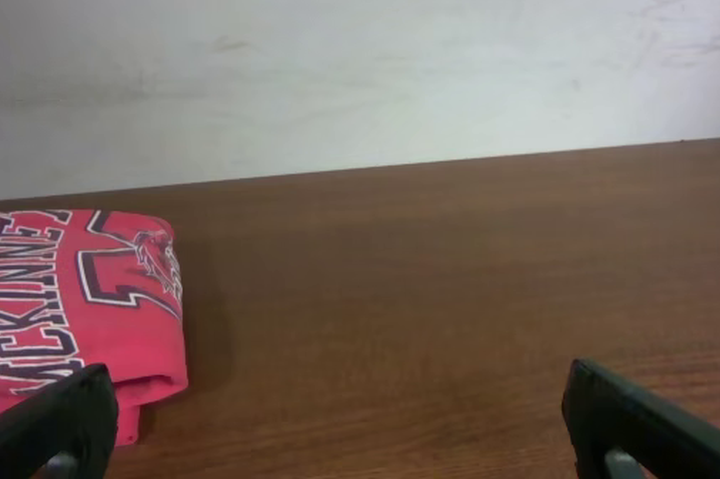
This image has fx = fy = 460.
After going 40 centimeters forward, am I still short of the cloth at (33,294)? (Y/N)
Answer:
N
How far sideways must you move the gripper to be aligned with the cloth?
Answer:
19.1 centimeters to the left
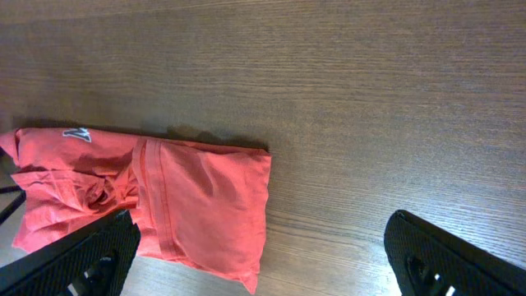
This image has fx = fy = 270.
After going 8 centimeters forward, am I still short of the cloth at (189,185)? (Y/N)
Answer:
Y
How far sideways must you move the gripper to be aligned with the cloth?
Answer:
8.4 centimeters to the left
